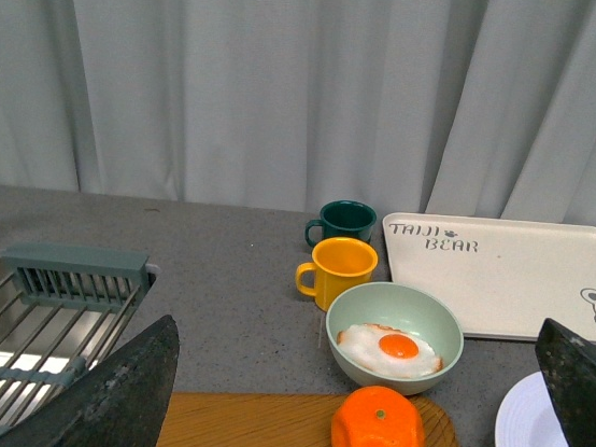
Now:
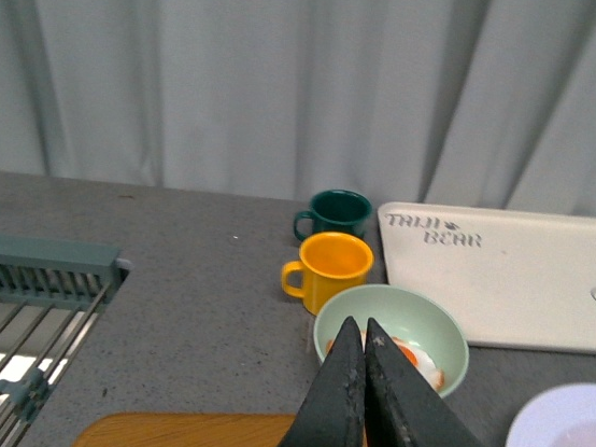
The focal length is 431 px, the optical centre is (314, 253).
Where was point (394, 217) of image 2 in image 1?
[397, 226]
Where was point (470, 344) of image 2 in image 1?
[467, 335]
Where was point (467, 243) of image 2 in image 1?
[465, 249]
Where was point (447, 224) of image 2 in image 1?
[446, 232]
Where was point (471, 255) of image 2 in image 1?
[469, 259]
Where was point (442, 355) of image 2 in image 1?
[441, 344]
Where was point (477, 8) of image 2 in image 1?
[467, 37]
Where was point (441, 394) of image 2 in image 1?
[439, 373]
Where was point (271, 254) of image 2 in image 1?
[285, 259]
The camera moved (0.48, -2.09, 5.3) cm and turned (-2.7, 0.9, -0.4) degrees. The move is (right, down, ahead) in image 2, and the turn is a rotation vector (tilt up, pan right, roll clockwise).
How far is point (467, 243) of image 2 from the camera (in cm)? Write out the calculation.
Match in image 1: (465, 249)
Lens distortion: small
Corrected for the turn = (465, 249) rotated by (2.7, -0.9, 0.4) degrees = (458, 230)
Disparity in y = 230 − 243 = -13 px
Pixels from centre = 230 − 253 = -23 px
Depth = (focal length × move down − pixels from centre × move ahead) ÷ disparity = (431 × (-2.09) − (-23) × 5.3) ÷ (-13) = (-900.79 − (-121.9)) ÷ (-13) = -778.89 ÷ (-13) = 59.9 cm
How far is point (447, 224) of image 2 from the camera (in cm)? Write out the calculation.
Match in image 1: (446, 232)
Lens distortion: small
Corrected for the turn = (446, 232) rotated by (2.7, -0.9, 0.4) degrees = (439, 213)
Disparity in y = 213 − 224 = -11 px
Pixels from centre = 213 − 253 = -40 px
Depth = (focal length × move down − pixels from centre × move ahead) ÷ disparity = (431 × (-2.09) − (-40) × 5.3) ÷ (-11) = (-900.79 − (-212)) ÷ (-11) = -688.79 ÷ (-11) = 62.6 cm
